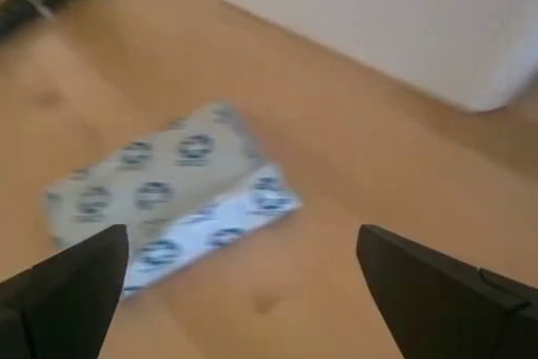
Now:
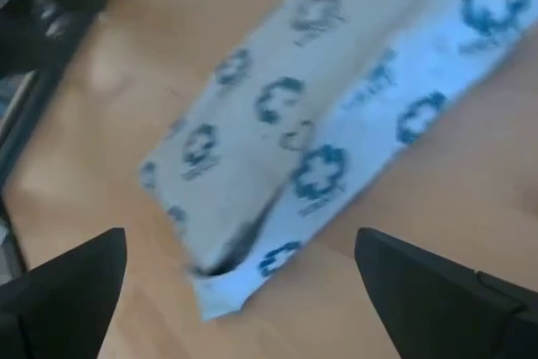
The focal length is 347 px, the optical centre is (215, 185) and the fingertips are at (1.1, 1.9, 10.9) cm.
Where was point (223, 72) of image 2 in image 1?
[127, 153]
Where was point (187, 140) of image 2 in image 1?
[84, 191]
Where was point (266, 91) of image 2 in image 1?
[147, 186]
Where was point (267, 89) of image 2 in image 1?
[148, 185]
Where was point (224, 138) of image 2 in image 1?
[111, 205]
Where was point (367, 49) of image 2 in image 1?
[206, 193]
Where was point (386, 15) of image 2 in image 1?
[226, 174]
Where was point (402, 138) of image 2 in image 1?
[214, 243]
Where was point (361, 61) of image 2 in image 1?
[201, 198]
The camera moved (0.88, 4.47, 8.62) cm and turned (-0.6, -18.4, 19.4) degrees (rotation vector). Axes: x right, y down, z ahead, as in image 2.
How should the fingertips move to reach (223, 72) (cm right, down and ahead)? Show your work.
In image 1: (127, 153)
Lens distortion: small
Without the rotation = (127, 153) rotated by (0.6, 18.4, -19.4) degrees = (232, 162)
Shift in y = 162 - 72 = 90 px
Pixels from centre = 162 - 185 = -23 px
Depth = (focal length * move down - pixels from centre * move ahead) / shift = (347 * 4.47 - (-23) * 8.62) / 90 = (1551.09 - (-198.26)) / 90 = 1749.35 / 90 = 19.4 cm
Right of the camera = (x - centre x) * depth / focal length = (223 - 215) * 19.4 / 347 = 0.4 cm
Down from the camera = (y - centre y) * depth / focal length = (72 - 185) * 19.4 / 347 = -6.3 cm
Offset = (right, down, depth) - fingertips = (0.4, -6.3, 19.4) - (1.1, 1.9, 10.9) = (-0.7, -8.2, 8.5) cm
Is that point where the fingertips would close? no
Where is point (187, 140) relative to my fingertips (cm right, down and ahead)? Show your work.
In image 1: (84, 191)
Lens distortion: small
Without the rotation = (84, 191) rotated by (0.6, 18.4, -19.4) degrees = (207, 210)
Shift in y = 210 - 140 = 70 px
Pixels from centre = 210 - 185 = 25 px
Depth = (focal length * move down - pixels from centre * move ahead) / shift = (347 * 4.47 - 25 * 8.62) / 70 = (1551.09 - 215.5) / 70 = 1335.59 / 70 = 19.1 cm
Right of the camera = (x - centre x) * depth / focal length = (187 - 215) * 19.1 / 347 = -1.5 cm
Down from the camera = (y - centre y) * depth / focal length = (140 - 185) * 19.1 / 347 = -2.5 cm
Offset = (right, down, depth) - fingertips = (-1.5, -2.5, 19.1) - (1.1, 1.9, 10.9) = (-2.6, -4.4, 8.2) cm
Is that point where the fingertips would close? no
